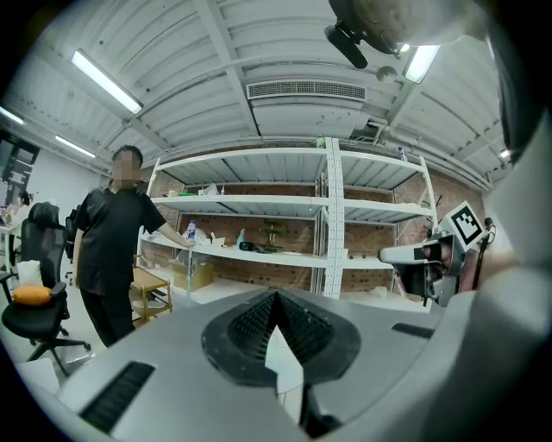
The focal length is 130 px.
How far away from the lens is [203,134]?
1959mm

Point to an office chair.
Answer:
(36,321)

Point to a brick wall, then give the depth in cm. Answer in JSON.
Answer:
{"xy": [297, 233], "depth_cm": 149.7}

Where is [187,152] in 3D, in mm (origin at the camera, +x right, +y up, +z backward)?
(-1573, 1273, -1956)

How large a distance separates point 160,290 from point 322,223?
103.66 inches

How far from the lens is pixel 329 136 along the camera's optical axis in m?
1.507

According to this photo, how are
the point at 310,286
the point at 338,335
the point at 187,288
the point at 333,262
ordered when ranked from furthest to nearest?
the point at 310,286
the point at 187,288
the point at 333,262
the point at 338,335

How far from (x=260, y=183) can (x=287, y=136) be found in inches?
29.20

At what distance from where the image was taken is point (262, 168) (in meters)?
1.309

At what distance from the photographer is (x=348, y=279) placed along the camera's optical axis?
133.1 cm

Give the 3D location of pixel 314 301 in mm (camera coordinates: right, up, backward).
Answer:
(30, -59, -86)

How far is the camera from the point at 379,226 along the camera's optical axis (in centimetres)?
136.7

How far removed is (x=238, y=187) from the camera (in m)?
1.689

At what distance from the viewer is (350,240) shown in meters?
1.405

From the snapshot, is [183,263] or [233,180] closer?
[183,263]

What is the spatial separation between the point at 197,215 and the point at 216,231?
41.4cm

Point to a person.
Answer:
(112, 249)

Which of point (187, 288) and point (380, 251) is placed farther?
point (187, 288)

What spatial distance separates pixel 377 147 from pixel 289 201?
168.6 cm

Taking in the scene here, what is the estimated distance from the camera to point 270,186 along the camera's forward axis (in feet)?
5.328
